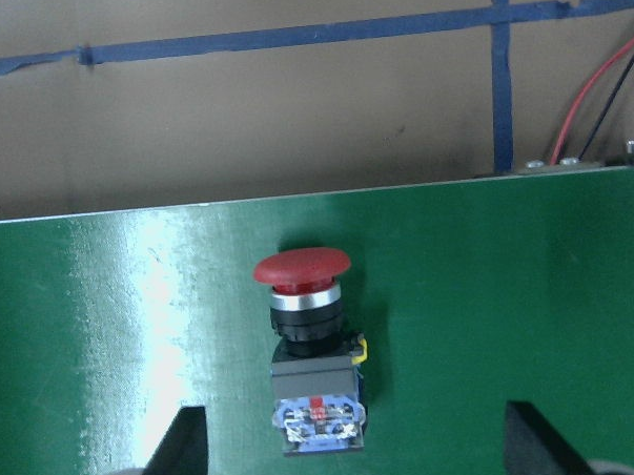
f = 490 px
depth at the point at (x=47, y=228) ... 23 centimeters
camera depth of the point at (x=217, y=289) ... 22 centimeters
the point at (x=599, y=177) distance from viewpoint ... 20 centimeters
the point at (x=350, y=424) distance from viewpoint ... 20 centimeters
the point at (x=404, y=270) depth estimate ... 21 centimeters
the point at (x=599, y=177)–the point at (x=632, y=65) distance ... 10 centimeters
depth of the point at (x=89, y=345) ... 23 centimeters
